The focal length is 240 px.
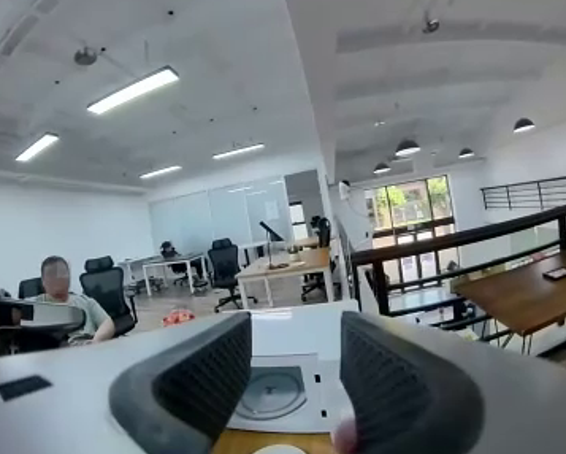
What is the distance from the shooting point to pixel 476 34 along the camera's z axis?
2.112 metres

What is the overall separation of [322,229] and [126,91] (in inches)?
113.86

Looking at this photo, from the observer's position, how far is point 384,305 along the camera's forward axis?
1344 mm

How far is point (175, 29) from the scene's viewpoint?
6.968ft

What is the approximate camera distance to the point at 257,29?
234.1 centimetres

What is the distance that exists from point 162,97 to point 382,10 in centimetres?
349.1

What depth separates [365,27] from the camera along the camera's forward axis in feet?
7.571

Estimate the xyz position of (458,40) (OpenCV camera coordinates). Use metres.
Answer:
(2.497, -2.611, 2.313)

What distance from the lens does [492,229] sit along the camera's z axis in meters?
1.145

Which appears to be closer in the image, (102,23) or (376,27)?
(102,23)

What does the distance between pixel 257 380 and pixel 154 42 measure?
11.243ft

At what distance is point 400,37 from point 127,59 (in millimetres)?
3651

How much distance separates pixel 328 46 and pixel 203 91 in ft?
10.297

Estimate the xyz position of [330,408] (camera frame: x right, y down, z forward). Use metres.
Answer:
(0.095, 0.389, 0.448)

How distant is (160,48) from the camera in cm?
236.5

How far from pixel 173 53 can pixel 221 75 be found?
822 millimetres

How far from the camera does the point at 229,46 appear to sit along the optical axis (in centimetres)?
259.0

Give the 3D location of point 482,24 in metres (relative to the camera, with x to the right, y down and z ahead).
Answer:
(2.645, -2.635, 1.916)

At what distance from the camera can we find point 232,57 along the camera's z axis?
9.234ft
